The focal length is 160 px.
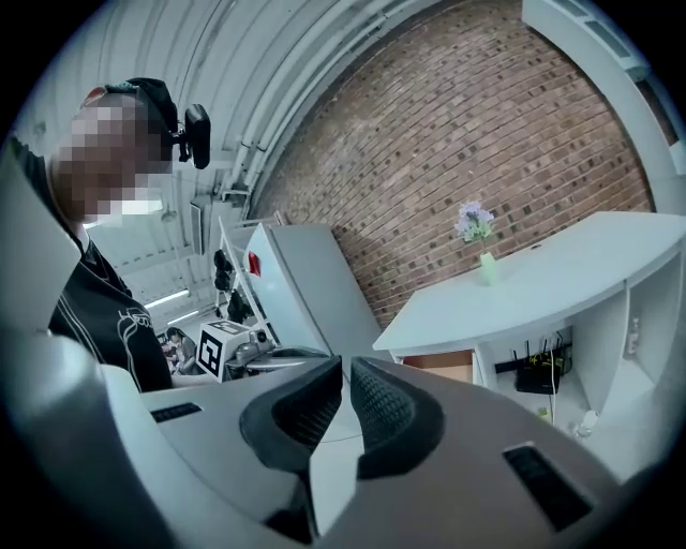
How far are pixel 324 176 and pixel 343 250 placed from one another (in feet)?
2.226

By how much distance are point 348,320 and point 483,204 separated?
3.613 feet

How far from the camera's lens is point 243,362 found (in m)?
0.185

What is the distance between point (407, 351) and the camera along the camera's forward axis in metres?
0.584

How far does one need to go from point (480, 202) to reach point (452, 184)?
186 mm

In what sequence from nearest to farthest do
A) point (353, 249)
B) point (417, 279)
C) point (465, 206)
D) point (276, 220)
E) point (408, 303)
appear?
point (465, 206) < point (408, 303) < point (417, 279) < point (353, 249) < point (276, 220)

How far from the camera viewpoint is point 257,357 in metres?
0.209

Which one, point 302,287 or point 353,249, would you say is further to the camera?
point 353,249

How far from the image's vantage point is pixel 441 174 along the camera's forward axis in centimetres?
77.8

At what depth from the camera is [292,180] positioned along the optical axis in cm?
152.5

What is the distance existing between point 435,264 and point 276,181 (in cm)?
190.3

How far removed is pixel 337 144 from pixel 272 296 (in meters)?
1.289

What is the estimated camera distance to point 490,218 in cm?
45.8

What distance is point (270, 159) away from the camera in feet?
5.221

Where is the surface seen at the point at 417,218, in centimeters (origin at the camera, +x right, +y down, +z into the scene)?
(47.1, -36.4, 94.6)

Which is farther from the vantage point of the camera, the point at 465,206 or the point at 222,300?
the point at 222,300

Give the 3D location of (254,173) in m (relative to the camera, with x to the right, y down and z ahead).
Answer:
(-1.005, -1.155, 1.513)

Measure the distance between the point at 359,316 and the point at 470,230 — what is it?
2.948 feet

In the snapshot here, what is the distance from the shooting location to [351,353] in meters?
1.000

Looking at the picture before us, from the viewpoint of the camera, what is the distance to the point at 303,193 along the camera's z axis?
147.4 cm

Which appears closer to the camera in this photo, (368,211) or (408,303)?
(408,303)

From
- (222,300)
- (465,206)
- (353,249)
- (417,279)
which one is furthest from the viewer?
(222,300)

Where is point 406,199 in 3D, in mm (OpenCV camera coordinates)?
(408, -488, 951)
